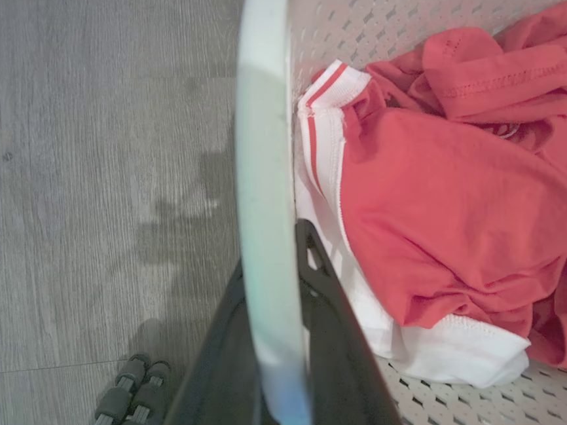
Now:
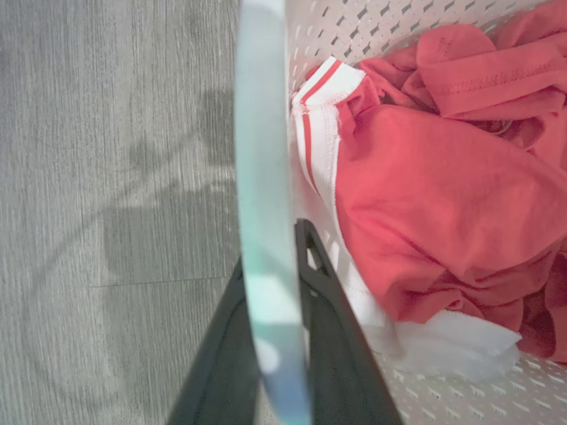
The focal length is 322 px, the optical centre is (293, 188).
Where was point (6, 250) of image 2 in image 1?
[71, 54]
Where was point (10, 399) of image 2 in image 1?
[66, 152]
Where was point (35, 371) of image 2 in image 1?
[84, 132]
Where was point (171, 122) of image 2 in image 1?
out of view
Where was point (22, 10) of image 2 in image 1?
out of view
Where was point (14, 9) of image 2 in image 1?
out of view
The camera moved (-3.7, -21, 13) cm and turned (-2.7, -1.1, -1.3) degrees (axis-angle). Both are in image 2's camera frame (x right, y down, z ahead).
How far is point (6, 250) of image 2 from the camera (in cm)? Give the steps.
Same point in image 1: (71, 54)
Lens distortion: too large to triangulate
Estimated depth ~ 21.1 cm
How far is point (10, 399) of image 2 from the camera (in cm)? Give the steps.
Same point in image 1: (66, 152)
Lens distortion: too large to triangulate
Estimated depth ~ 21.5 cm
